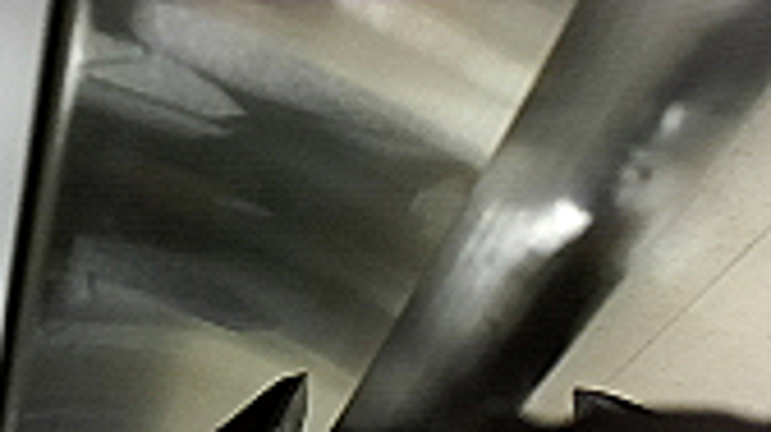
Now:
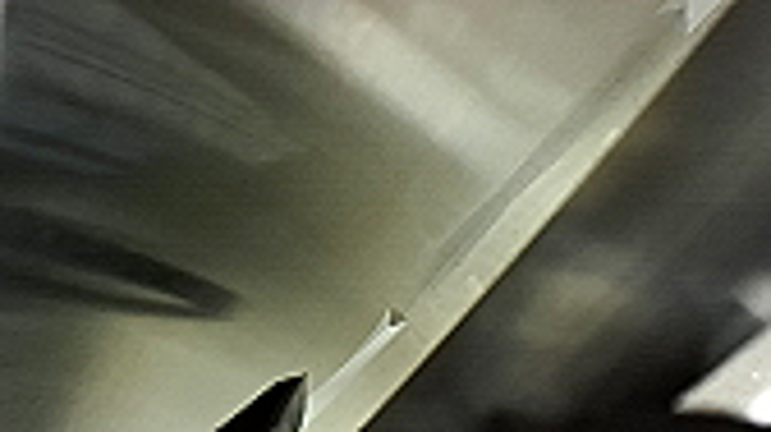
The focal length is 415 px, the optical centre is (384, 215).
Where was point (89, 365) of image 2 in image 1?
out of view
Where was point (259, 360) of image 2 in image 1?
out of view
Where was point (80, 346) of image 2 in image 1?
out of view
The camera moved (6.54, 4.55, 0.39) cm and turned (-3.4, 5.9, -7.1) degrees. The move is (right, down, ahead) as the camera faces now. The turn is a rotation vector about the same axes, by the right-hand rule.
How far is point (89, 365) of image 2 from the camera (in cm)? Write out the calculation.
In image 1: out of view, so can't triangulate
Depth by eye: about 12.6 cm
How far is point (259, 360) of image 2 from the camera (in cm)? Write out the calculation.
In image 1: out of view, so can't triangulate
Depth by eye: about 15.3 cm
